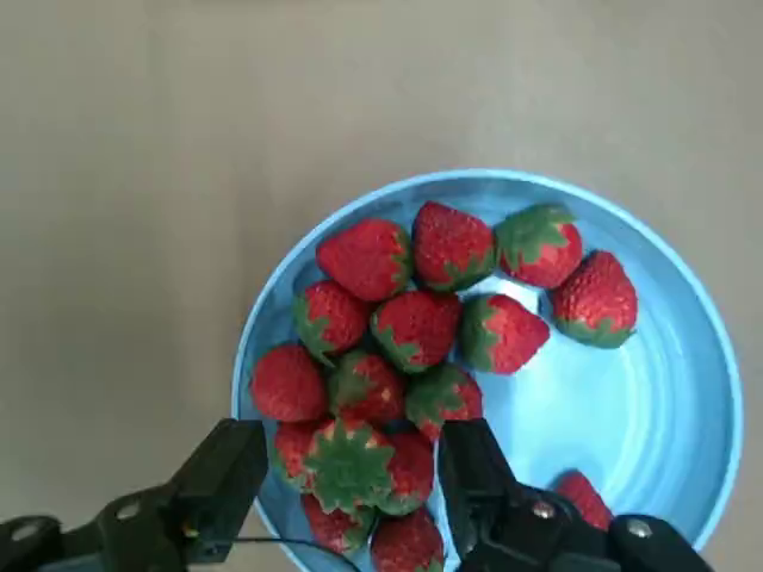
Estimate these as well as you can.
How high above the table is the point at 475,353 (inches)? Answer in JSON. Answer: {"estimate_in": 1.2}
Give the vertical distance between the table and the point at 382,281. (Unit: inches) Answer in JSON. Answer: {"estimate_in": 1.3}
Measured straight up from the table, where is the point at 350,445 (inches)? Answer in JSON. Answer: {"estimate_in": 1.9}
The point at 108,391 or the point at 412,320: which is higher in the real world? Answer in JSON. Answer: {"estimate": "point at 412,320"}
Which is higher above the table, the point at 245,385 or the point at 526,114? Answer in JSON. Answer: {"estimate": "point at 245,385"}
